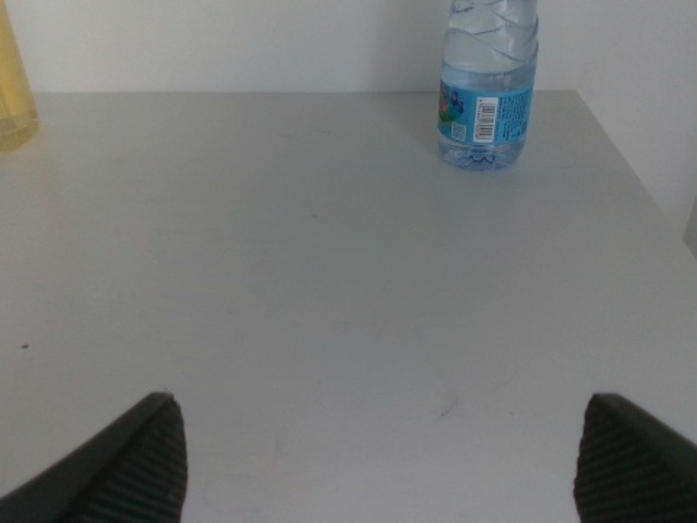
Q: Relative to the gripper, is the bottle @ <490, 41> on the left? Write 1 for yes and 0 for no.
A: 0
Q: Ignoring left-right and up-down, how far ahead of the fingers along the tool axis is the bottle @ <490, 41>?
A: 349mm
